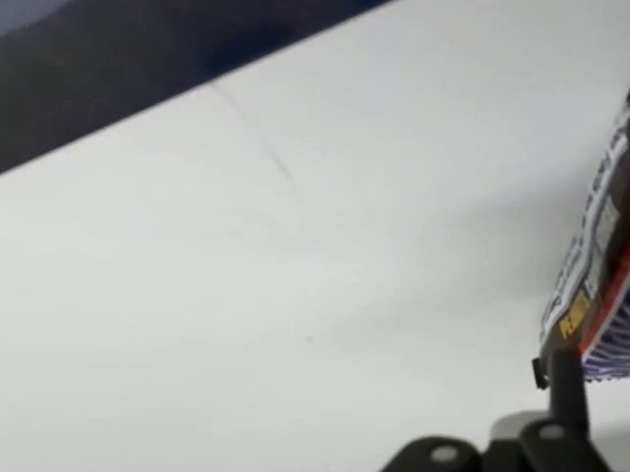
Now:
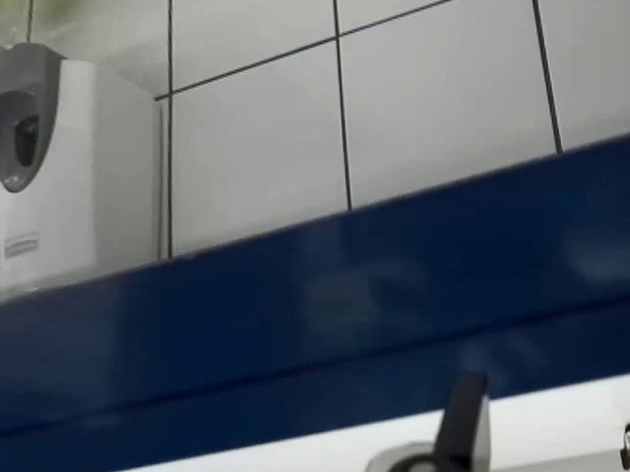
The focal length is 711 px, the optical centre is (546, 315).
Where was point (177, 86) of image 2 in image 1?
hidden
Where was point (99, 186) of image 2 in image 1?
hidden
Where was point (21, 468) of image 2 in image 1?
out of view
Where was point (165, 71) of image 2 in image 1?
hidden
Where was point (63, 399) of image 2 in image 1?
out of view
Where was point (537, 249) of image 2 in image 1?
out of view
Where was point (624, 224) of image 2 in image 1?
out of view
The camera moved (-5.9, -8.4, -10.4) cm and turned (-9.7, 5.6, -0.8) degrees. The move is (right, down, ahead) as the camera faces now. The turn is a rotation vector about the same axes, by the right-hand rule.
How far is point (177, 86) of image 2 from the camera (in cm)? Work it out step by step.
In image 1: hidden, so can't triangulate
Depth ~ 74.7 cm
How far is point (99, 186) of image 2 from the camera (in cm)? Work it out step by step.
In image 1: hidden, so can't triangulate
Depth ~ 65.0 cm
